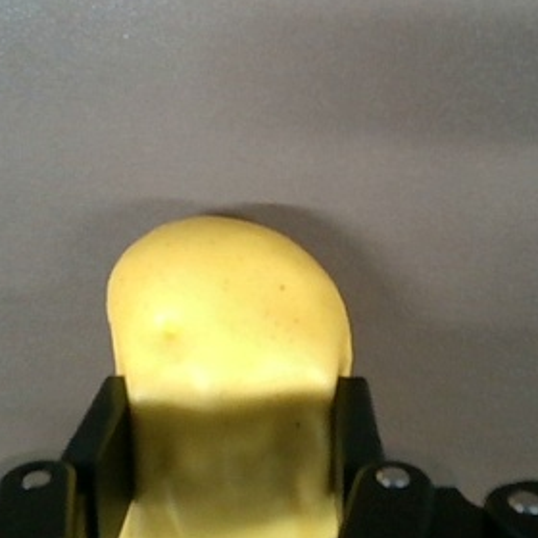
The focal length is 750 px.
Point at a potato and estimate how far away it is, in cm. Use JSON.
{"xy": [227, 316], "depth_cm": 14.6}
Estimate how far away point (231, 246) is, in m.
0.15
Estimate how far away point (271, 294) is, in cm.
15.0
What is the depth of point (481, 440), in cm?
18.3
